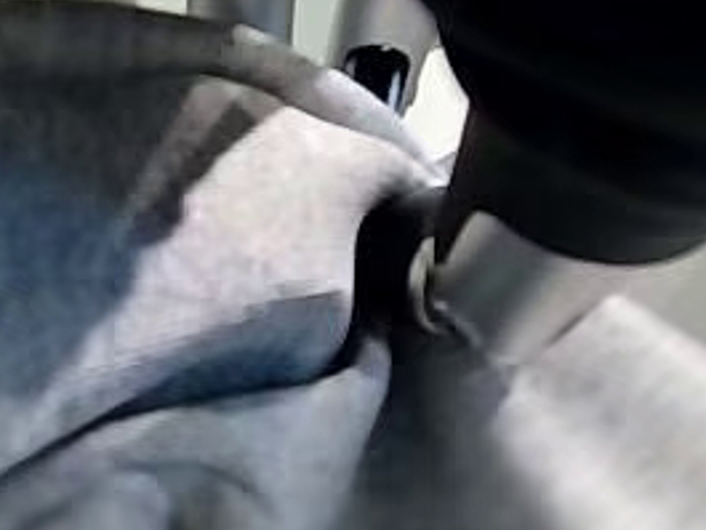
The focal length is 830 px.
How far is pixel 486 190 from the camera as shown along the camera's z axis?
0.328ft

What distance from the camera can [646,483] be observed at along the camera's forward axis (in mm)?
110

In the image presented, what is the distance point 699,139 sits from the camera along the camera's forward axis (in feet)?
0.262

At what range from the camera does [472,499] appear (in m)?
0.106

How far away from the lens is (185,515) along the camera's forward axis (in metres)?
0.084

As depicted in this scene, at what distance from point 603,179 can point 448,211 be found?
0.083 feet

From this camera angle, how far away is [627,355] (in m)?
0.125

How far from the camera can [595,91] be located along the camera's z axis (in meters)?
0.077

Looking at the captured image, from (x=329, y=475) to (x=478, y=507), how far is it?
0.019m

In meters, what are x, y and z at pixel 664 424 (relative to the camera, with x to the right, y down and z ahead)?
(0.040, 0.021, 0.117)

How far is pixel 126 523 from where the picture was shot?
0.079 metres

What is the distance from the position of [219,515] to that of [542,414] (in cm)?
5.0

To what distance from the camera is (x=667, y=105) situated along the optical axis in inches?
2.99

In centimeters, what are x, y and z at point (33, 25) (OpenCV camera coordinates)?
(-3.7, -2.8, 9.3)

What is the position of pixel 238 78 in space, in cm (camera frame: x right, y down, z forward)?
(-1.5, -2.5, 11.0)
